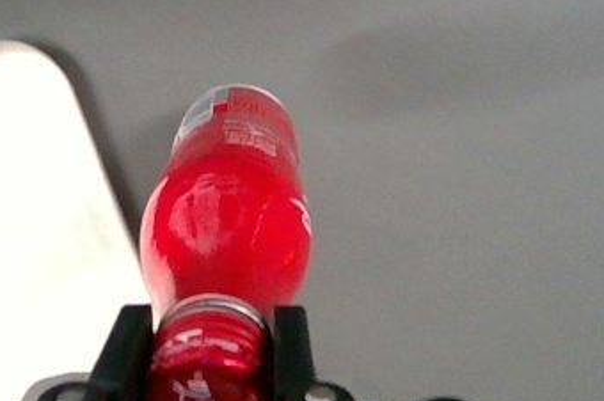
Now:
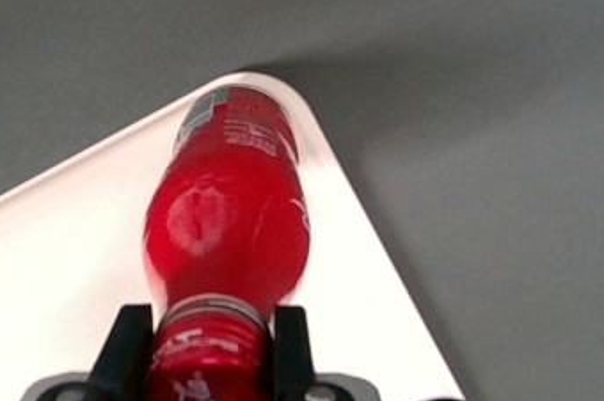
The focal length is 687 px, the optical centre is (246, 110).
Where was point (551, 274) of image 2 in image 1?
hidden
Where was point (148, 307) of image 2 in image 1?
on the gripper
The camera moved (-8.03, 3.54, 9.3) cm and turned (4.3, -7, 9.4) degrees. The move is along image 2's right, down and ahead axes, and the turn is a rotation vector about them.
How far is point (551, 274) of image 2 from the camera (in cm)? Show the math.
Same point in image 1: hidden, so can't triangulate
Estimated depth: about 33.7 cm
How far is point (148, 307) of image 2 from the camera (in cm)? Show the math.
Same point in image 1: it moves with the camera, so can't triangulate
Estimated depth: about 14.9 cm
